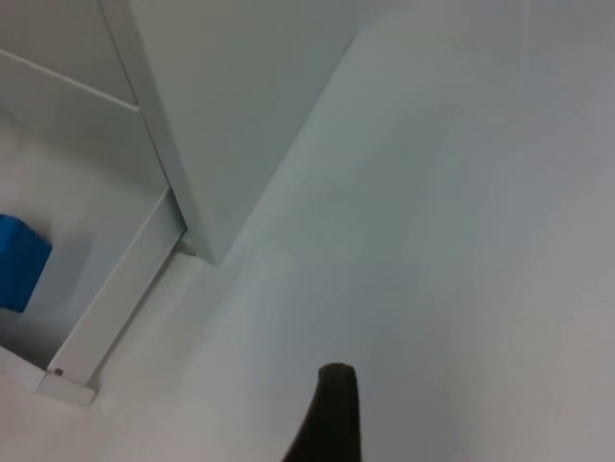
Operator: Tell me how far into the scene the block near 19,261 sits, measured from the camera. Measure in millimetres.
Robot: 381mm
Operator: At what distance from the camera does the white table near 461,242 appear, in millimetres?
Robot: 436mm
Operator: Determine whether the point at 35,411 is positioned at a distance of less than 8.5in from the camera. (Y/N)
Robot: N
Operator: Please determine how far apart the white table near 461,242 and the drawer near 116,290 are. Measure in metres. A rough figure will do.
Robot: 0.25m
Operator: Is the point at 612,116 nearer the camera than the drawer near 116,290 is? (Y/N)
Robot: N
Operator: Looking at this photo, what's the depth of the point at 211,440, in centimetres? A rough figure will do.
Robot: 37cm
